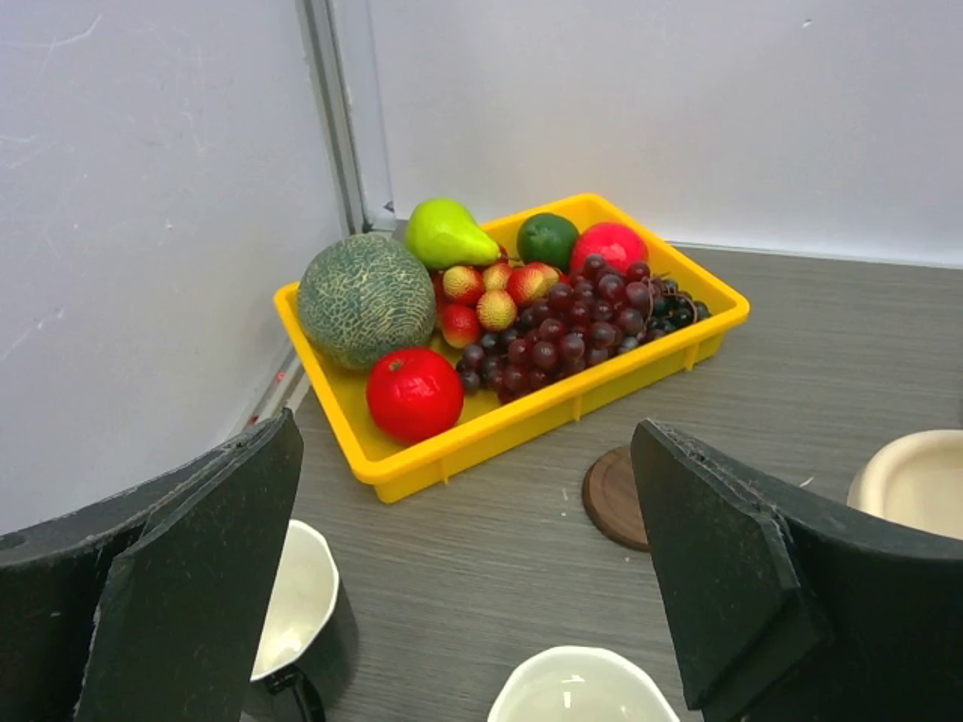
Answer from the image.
(1) Left or right: which way does the yellow bin at (399, 470) travel to reach the round green fruit at (546, 236) in this shot?
Solution: right
(2) To get to the netted green melon in this view, which way must the round green fruit at (546, 236) slide, left or right?
Solution: left
(3) To bring the yellow bin at (399, 470) to the brown disc, should the robot move it toward the left or the right side of the image?
Solution: right
(4) Direction check: does moving the brown disc to the pear mean going left or right in the image?
Solution: left
(5) Does the width of the netted green melon fall short of 6.7cm? (Y/N)
Solution: N
(6) For reaching the netted green melon, does the brown disc go up or down in the picture?
Solution: up
(7) vertically in the picture, does the yellow bin at (399, 470) go down or up to reach the netted green melon?
Solution: up
